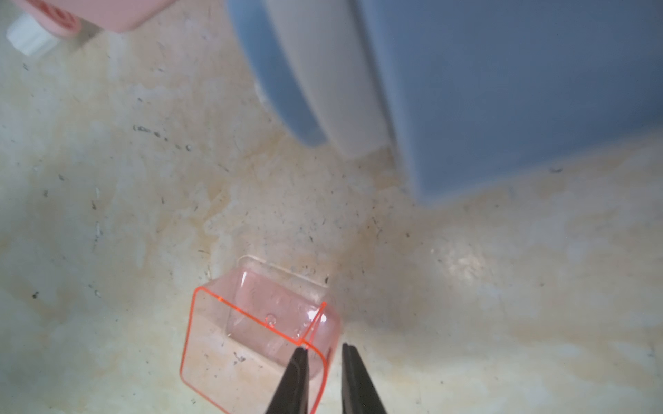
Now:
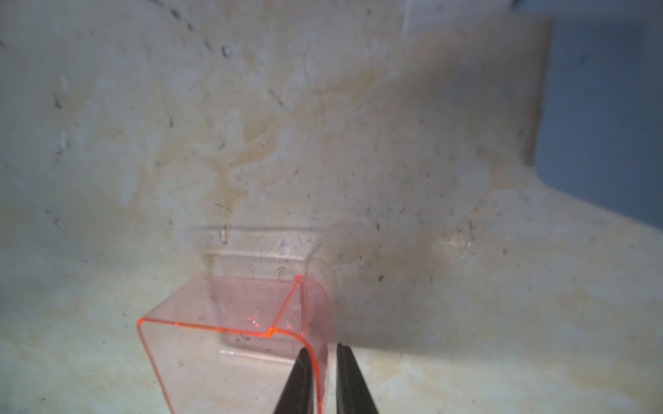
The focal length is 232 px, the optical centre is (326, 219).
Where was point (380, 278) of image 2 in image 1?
[326, 280]
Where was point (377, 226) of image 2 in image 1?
[311, 238]
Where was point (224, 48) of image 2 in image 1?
[187, 146]
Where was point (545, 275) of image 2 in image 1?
[445, 246]
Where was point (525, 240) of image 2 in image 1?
[418, 222]
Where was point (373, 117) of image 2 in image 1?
[285, 163]
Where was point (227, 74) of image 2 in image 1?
[191, 161]
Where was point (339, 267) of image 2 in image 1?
[294, 279]
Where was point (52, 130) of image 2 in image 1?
[91, 225]
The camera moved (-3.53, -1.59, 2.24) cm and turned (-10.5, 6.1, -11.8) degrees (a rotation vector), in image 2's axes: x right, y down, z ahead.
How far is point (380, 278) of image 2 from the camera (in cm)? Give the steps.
In image 1: (326, 280)
Lens distortion: small
With the camera's turn undone = (326, 280) rotated by (10.5, -6.1, 11.8) degrees = (294, 233)
Parallax in x = 294 - 380 = -86 px
Pixels from centre = 294 - 326 = -32 px
Depth = (focal length * move right - pixels from centre * move ahead) / parallax = (232 * (-3.53) - (-32) * 2.24) / (-86) = (-818.96 - (-71.68)) / (-86) = -747.28 / (-86) = 8.7 cm
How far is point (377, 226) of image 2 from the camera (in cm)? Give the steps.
In image 1: (311, 238)
Lens distortion: small
With the camera's turn undone = (311, 238) rotated by (10.5, -6.1, 11.8) degrees = (287, 189)
Parallax in x = 287 - 377 = -90 px
Pixels from centre = 287 - 326 = -39 px
Depth = (focal length * move right - pixels from centre * move ahead) / parallax = (232 * (-3.53) - (-39) * 2.24) / (-90) = (-818.96 - (-87.36)) / (-90) = -731.6 / (-90) = 8.1 cm
